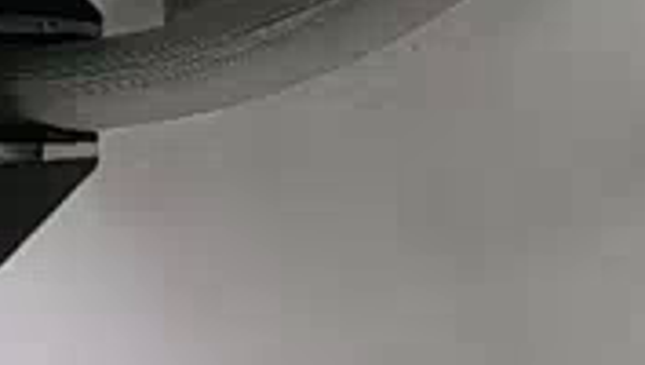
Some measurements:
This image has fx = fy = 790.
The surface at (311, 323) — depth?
19.0 centimeters
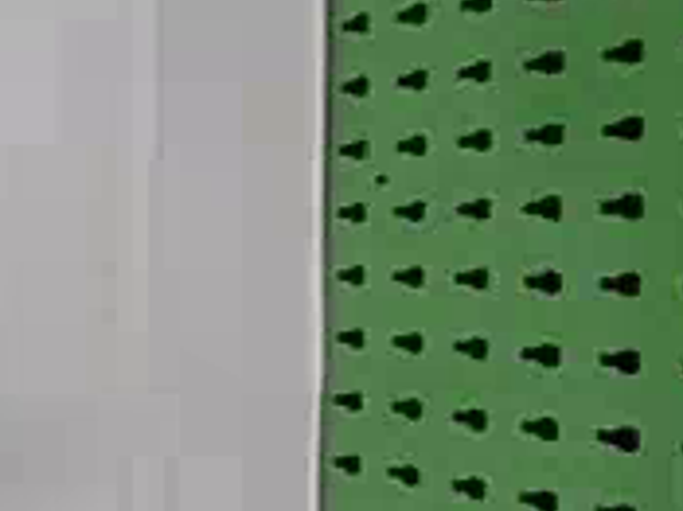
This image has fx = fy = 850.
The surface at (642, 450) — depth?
56.9 centimeters
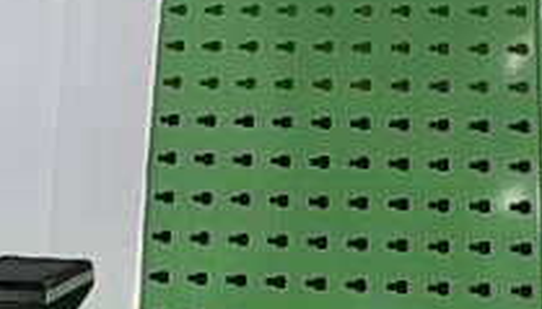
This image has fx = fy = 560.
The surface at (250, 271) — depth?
66.1 centimeters
